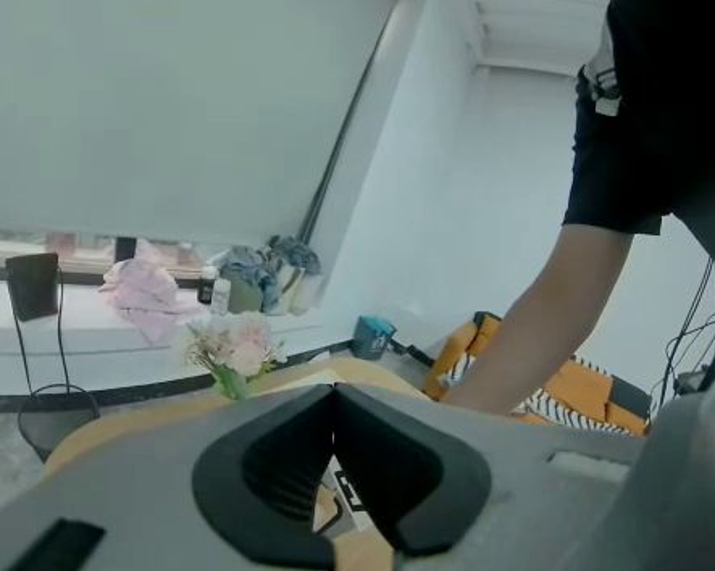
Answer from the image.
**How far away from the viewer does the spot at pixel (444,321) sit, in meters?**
2.04 metres.

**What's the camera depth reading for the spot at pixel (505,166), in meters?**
1.72 metres or so.

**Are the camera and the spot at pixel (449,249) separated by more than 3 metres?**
No.

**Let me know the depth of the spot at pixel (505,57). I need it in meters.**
1.46 metres or so.

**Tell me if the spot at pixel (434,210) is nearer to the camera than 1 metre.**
No.

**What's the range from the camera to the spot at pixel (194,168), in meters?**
That's 0.81 metres.

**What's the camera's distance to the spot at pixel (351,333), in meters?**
That's 1.79 metres.

